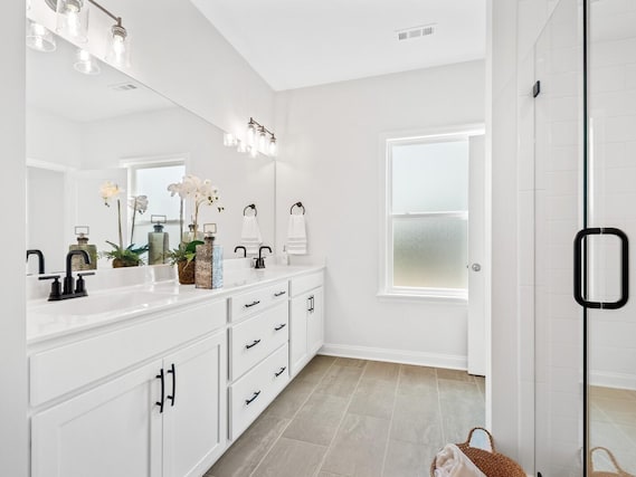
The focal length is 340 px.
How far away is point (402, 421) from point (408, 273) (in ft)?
4.71

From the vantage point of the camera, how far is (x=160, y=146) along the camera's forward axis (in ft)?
6.65

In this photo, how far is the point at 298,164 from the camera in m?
3.50

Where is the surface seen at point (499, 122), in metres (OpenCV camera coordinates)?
(0.86, -0.56, 1.67)

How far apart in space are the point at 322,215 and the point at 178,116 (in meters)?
1.68

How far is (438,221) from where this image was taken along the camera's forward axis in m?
3.22

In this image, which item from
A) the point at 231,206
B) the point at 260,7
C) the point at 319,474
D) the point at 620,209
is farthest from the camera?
the point at 231,206

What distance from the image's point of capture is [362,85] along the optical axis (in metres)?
3.34

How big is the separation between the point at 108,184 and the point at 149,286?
0.58m

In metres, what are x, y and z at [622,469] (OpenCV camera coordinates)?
(0.89, 0.68, 1.04)

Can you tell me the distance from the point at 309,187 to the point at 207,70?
1419 mm

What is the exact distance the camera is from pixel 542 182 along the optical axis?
1467 millimetres

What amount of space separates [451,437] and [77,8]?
9.30 ft

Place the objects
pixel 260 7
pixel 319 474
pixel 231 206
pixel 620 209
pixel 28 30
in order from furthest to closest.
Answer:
pixel 231 206
pixel 260 7
pixel 319 474
pixel 28 30
pixel 620 209

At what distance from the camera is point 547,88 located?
1.41 metres

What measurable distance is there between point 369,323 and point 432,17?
2.55 meters

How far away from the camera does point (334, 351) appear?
3.37 meters

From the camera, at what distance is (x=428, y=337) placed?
3156 millimetres

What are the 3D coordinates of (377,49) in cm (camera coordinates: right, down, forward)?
(49, -157, 287)

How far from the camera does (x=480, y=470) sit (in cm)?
145

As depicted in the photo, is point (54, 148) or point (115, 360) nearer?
point (115, 360)

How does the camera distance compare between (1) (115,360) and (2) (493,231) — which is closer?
(1) (115,360)

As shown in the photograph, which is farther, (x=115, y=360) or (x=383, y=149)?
(x=383, y=149)
